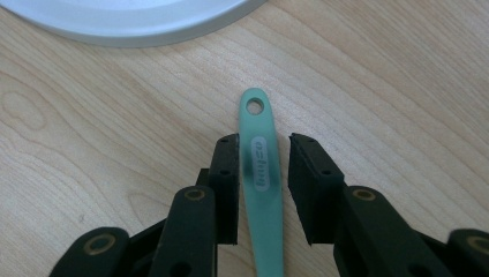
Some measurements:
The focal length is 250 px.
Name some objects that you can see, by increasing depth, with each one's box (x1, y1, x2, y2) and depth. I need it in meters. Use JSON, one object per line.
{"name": "white plate", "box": [0, 0, 266, 47], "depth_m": 0.112}
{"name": "green plastic utensil", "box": [239, 88, 284, 277], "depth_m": 0.118}

